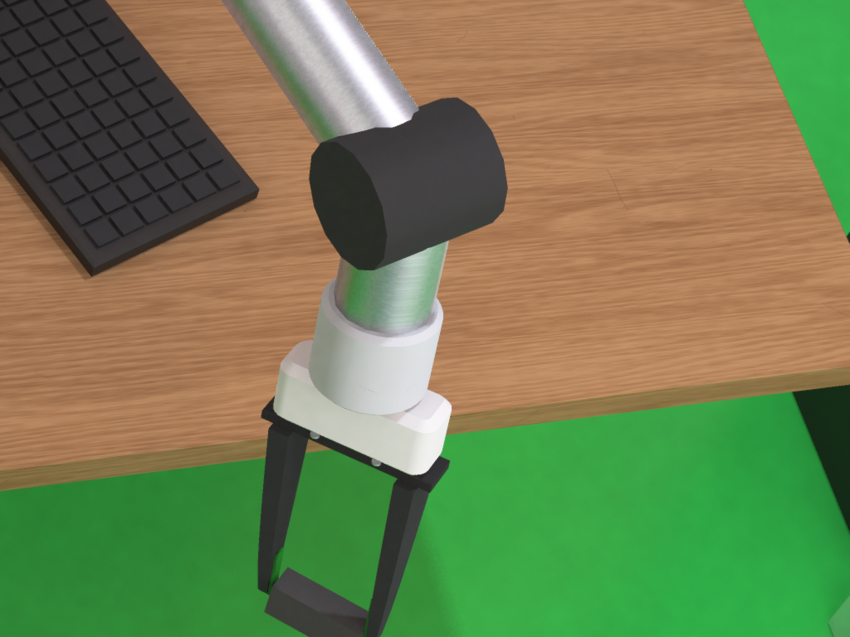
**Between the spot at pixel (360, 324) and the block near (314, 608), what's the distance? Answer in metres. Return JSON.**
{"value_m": 0.20}

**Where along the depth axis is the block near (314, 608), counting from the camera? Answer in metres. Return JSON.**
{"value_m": 1.32}

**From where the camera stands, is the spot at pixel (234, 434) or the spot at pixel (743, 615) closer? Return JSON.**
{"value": "spot at pixel (234, 434)"}

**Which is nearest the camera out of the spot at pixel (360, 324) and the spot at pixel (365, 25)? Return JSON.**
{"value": "spot at pixel (360, 324)"}

